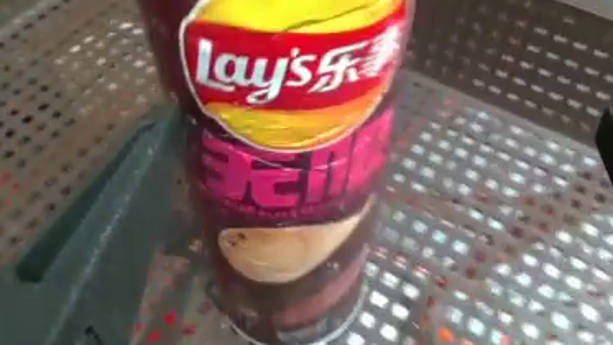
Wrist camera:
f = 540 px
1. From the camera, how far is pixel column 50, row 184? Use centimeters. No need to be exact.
30 centimeters
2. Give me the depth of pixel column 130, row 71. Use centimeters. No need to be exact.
35 centimeters
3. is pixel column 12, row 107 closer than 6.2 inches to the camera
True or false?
false
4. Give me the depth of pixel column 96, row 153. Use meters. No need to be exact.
0.31 meters
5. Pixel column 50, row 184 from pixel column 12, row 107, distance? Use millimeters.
62 millimeters
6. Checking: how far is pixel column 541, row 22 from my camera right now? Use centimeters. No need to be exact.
27 centimeters
